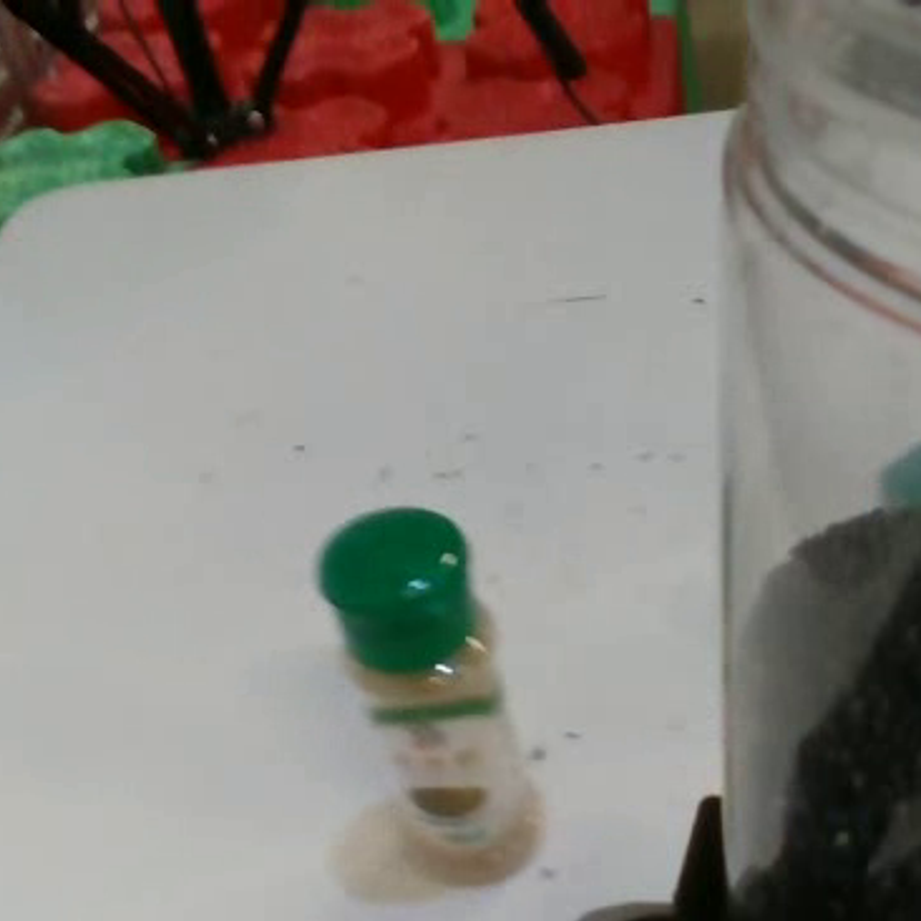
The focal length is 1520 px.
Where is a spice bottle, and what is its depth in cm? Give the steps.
Location: (396, 567)
Edge pixels: (370, 715), (497, 676)
Size in pixels = √((497 − 370)² + (715 − 676)²) = 133 px
Real size ≈ 3.2 cm
Depth = focal length × real size ÷ size in pixels = 1520 × 3.2 ÷ 133 = 36.6 cm
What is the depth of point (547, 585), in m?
0.50
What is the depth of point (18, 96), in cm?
104.2
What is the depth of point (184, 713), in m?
0.48
